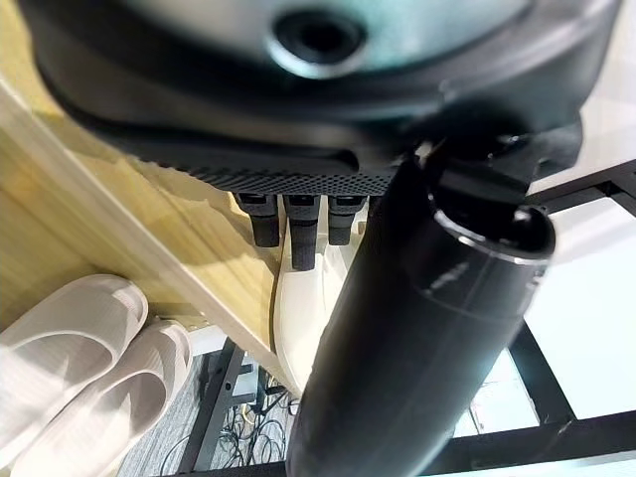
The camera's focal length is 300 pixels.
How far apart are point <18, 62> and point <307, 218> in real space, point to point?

roughly 10.9cm

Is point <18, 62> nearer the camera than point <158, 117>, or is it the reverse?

point <158, 117>

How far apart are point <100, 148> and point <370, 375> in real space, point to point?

roughly 12.0cm

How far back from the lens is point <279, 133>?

roughly 5.3cm

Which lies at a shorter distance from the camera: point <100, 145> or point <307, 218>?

point <100, 145>

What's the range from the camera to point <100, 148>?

roughly 10.8cm

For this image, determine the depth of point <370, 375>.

roughly 6.1cm

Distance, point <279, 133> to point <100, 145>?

roughly 9.4cm

